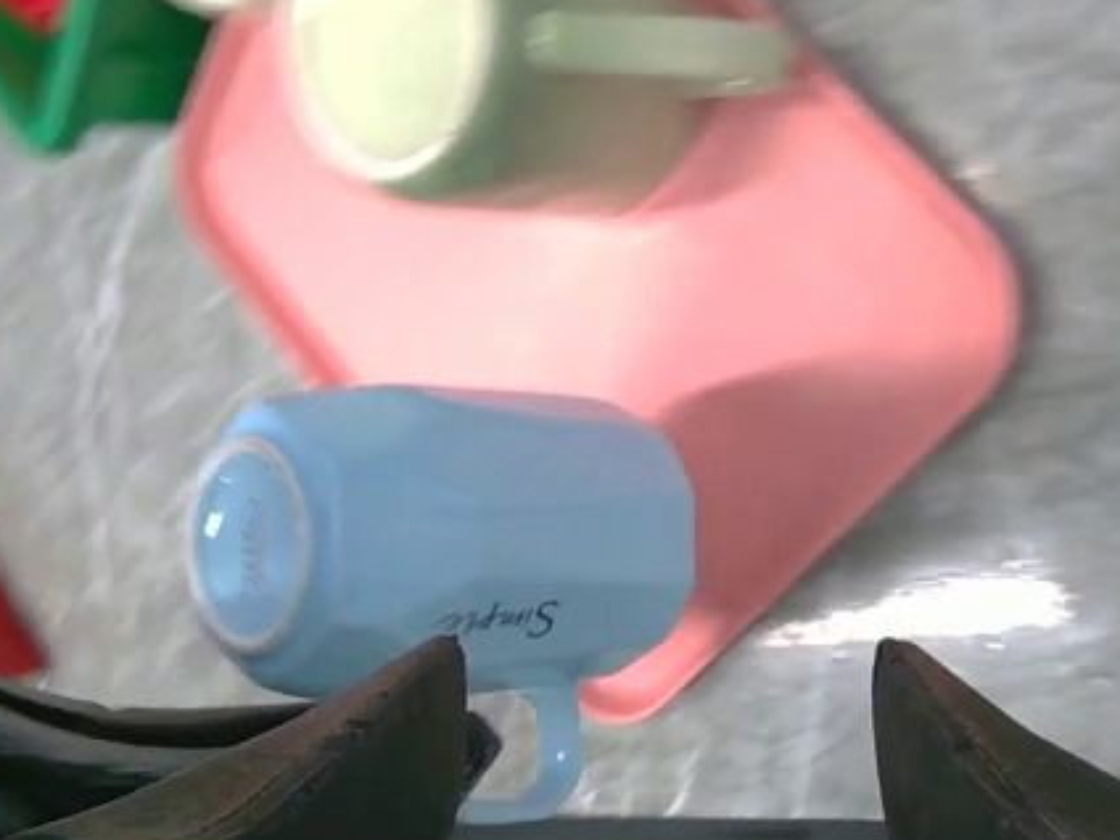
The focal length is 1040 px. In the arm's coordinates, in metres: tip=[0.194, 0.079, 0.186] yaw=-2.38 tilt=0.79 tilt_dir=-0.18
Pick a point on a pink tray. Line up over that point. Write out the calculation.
Pink tray: at (804, 313)
Where the gripper would land: (1014, 458)
Gap right in the image ≈ -0.065 m
Gap up in the image ≈ 0.039 m
Image right, in the arm's axes = (cos(yaw), sin(yaw)) = (cos(-2.38), sin(-2.38)) = (-0.724, -0.690)
Image up, in the arm's axes = (-sin(yaw), cos(yaw)) = (0.690, -0.724)
Move = gap right × image right + gap up × image up = -0.065 × (-0.724, -0.690) + 0.039 × (0.690, -0.724) = (0.074, 0.017) m
Goal = tip + move = (0.194, 0.079) + (0.074, 0.017) = (0.268, 0.096) m
Length of the move = √(0.074² + 0.017²) = 0.076 m
Lined up before the move (within 0.02 m)? 0.076 ≥ 0.02, so no
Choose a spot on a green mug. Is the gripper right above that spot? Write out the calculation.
Green mug: at (482, 51)
Where the gripper would land: (1014, 458)
Gap right in the image ≈ -0.107 m
Gap up in the image ≈ 0.104 m
Image right, in the arm's axes = (cos(yaw), sin(yaw)) = (cos(-2.38), sin(-2.38)) = (-0.724, -0.690)
Image up, in the arm's axes = (-sin(yaw), cos(yaw)) = (0.690, -0.724)
Move = gap right × image right + gap up × image up = -0.107 × (-0.724, -0.690) + 0.104 × (0.690, -0.724) = (0.149, -0.001) m
Goal = tip + move = (0.194, 0.079) + (0.149, -0.001) = (0.343, 0.078) m
Length of the move = √(0.149² + (-0.001)²) = 0.149 m
Lined up (within 0.02 m)? 0.149 ≥ 0.02, so no
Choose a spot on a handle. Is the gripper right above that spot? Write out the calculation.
Handle: at (717, 56)
Where the gripper would land: (1014, 458)
Gap right in the image ≈ -0.068 m
Gap up in the image ≈ 0.105 m
Image right, in the arm's axes = (cos(yaw), sin(yaw)) = (cos(-2.38), sin(-2.38)) = (-0.724, -0.690)
Image up, in the arm's axes = (-sin(yaw), cos(yaw)) = (0.690, -0.724)
Move = gap right × image right + gap up × image up = -0.068 × (-0.724, -0.690) + 0.105 × (0.690, -0.724) = (0.122, -0.029) m
Goal = tip + move = (0.194, 0.079) + (0.122, -0.029) = (0.316, 0.050) m
Length of the move = √(0.122² + (-0.029)²) = 0.125 m
Lined up (within 0.02 m)? 0.125 ≥ 0.02, so no
